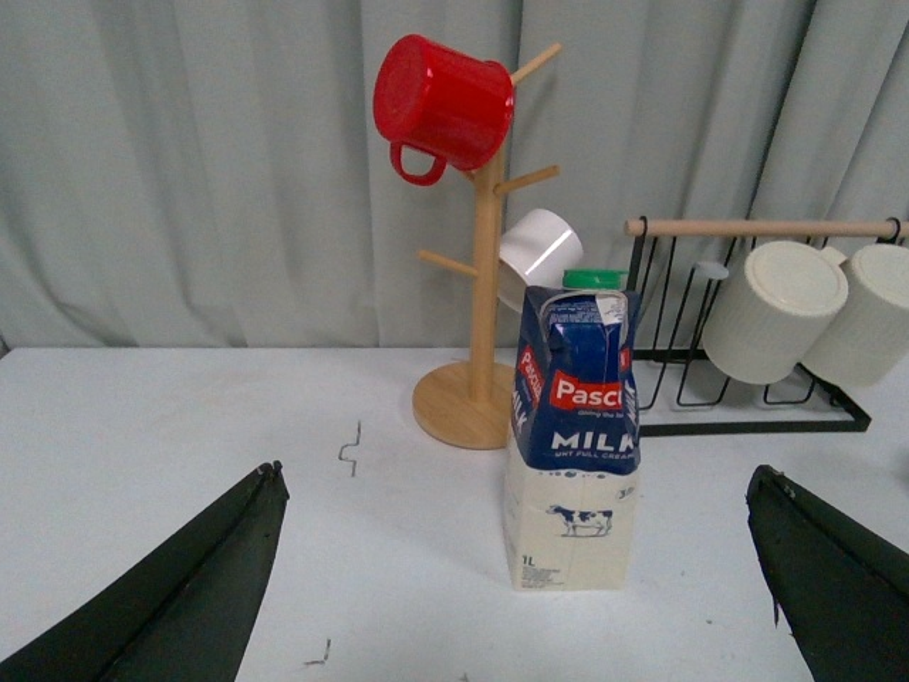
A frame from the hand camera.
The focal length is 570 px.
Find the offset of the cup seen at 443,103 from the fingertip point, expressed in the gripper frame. Looks like 1.5 cm to the left, 2.8 cm up and 29.0 cm forward.
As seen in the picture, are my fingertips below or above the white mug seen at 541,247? In the picture, the fingertips are below the white mug seen at 541,247.
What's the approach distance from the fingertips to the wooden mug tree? Roughly 35.1 cm.
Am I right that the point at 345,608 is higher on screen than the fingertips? Nope.
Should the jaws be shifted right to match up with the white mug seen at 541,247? Yep
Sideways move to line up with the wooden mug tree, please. About 0.1 cm to the left.
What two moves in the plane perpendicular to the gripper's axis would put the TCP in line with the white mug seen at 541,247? To line the gripper up with the white mug seen at 541,247 in its own frame, it should move 6.3 cm to the right and 9.0 cm down.
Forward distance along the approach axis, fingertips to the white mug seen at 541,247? 36.4 cm from the fingertips.
